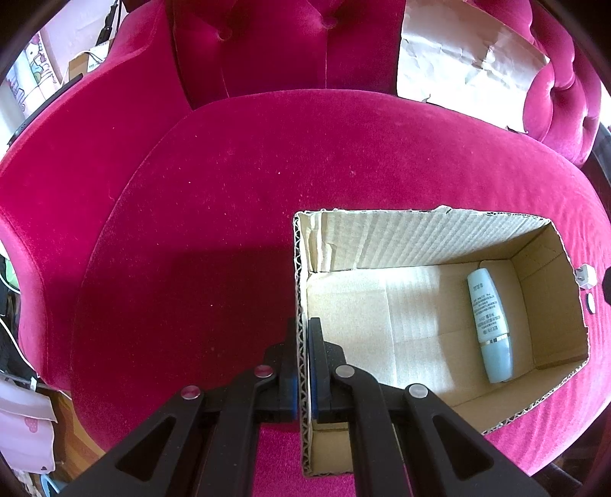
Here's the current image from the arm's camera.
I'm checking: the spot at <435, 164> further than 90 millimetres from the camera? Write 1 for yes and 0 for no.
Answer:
1
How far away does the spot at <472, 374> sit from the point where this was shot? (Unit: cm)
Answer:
~12.3 centimetres.
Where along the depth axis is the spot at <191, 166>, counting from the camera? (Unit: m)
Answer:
~0.244 metres.
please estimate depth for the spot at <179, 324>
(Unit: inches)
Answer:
~6.2 inches.
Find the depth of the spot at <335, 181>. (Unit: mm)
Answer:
~210 millimetres.
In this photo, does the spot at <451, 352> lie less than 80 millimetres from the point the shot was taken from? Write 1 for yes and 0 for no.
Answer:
0
